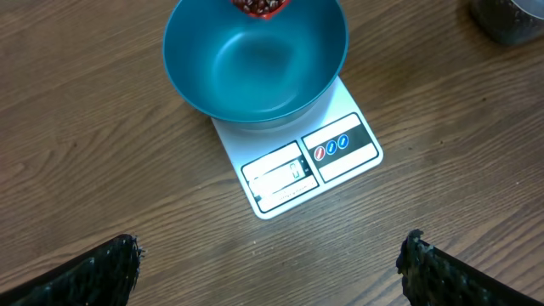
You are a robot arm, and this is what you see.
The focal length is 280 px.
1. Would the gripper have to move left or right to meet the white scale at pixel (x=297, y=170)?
right
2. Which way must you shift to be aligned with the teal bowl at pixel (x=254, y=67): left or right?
My answer: left.
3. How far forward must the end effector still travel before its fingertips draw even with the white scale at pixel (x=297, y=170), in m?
Still 0.186 m.
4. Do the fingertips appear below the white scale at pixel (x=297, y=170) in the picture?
Yes.
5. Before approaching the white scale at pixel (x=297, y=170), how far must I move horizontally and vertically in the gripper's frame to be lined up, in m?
It's 0.027 m to the right and 0.073 m down in the gripper's frame.
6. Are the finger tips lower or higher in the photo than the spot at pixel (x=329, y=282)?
The finger tips are higher in the photo.
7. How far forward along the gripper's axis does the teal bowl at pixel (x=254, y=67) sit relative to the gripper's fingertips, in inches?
Something like 9.7 in.
